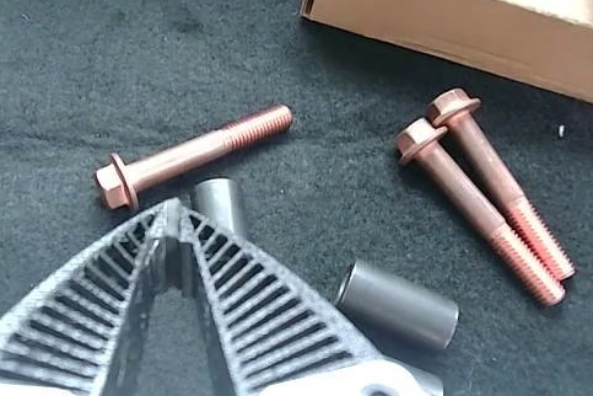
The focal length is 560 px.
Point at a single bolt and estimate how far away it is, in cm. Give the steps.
Pixel: (193, 156)
Endpoints: (98, 189), (261, 141)
Size in pixels = sqrt((261 - 98)^2 + (189 - 141)^2) = 170 px
Physical size ≈ 5.9 cm
Distance from the camera = focal length * physical size / size in pixels = 560 * 5.9 / 170 = 19.4 cm
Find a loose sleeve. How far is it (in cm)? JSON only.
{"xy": [222, 203], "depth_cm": 17.8}
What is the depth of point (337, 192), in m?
0.193
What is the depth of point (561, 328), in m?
0.180
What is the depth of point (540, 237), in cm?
18.3
